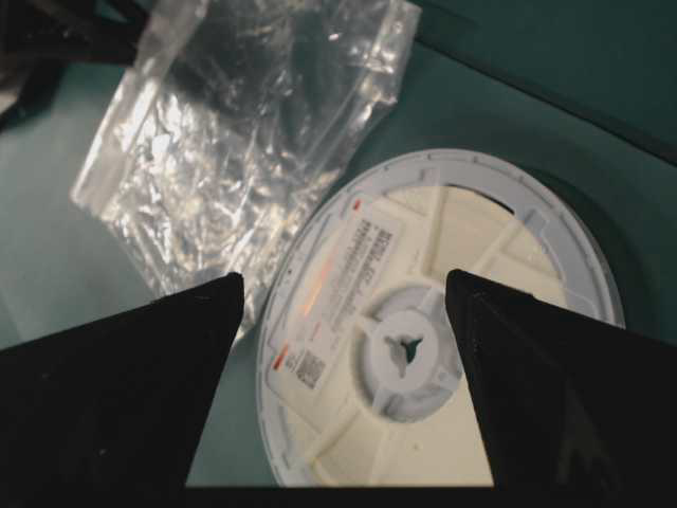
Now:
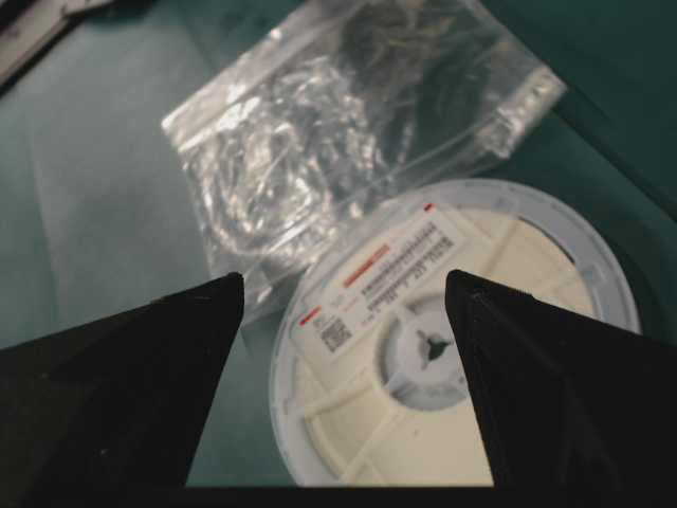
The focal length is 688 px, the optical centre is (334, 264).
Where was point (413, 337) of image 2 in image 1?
[382, 345]
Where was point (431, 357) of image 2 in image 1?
[408, 360]
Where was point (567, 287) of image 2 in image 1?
[514, 241]
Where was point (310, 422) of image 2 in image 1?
[313, 469]
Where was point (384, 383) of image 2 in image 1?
[370, 404]
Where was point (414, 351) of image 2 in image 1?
[388, 361]
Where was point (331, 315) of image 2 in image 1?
[300, 350]
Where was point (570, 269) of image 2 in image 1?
[512, 221]
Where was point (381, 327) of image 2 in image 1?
[350, 346]
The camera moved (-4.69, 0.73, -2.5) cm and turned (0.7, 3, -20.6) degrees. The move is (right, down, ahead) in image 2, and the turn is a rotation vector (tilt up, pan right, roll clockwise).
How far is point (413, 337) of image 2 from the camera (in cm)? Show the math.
In image 1: (382, 345)
Lens distortion: small
Corrected for the turn = (382, 345) rotated by (-0.7, -3, 20.6) degrees = (314, 359)
Parallax in x = 314 - 413 = -99 px
Pixels from centre = 314 - 334 = -20 px
Depth = (focal length * move right - pixels from centre * move ahead) / parallax = (688 * (-4.69) - (-20) * (-2.5)) / (-99) = (-3226.72 - 50) / (-99) = -3276.72 / (-99) = 33.1 cm
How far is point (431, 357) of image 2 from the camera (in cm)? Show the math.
In image 1: (408, 360)
Lens distortion: small
Corrected for the turn = (408, 360) rotated by (-0.7, -3, 20.6) degrees = (333, 382)
Parallax in x = 333 - 431 = -98 px
Pixels from centre = 333 - 334 = -1 px
Depth = (focal length * move right - pixels from centre * move ahead) / parallax = (688 * (-4.69) - (-1) * (-2.5)) / (-98) = (-3226.72 - 2.5) / (-98) = -3229.22 / (-98) = 33.0 cm
